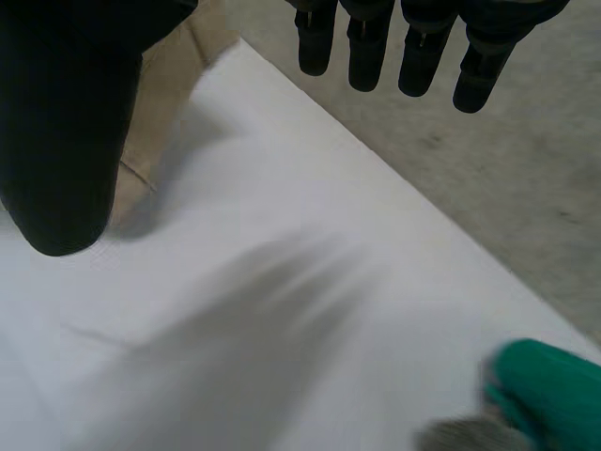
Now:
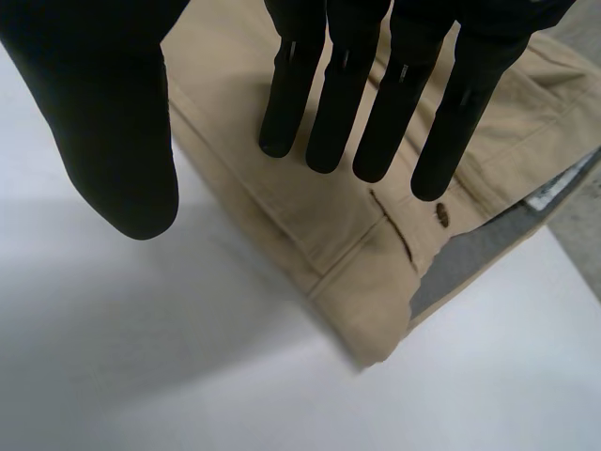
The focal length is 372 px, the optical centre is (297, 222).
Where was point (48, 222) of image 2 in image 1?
out of view
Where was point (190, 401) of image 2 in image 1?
out of view
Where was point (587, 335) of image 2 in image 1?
[449, 265]
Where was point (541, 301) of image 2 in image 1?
[402, 253]
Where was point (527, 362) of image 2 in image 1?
[388, 311]
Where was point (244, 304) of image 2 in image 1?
[107, 371]
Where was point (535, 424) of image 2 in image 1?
[397, 358]
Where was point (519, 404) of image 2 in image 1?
[381, 349]
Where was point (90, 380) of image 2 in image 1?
out of view
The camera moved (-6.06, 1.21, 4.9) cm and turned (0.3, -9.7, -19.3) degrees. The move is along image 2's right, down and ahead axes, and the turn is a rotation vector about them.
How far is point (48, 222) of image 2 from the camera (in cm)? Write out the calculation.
Match in image 1: out of view, so can't triangulate
Depth by eye: about 12.1 cm
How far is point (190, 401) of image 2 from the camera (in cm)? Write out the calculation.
Match in image 1: out of view, so can't triangulate
Depth by eye: about 11.8 cm
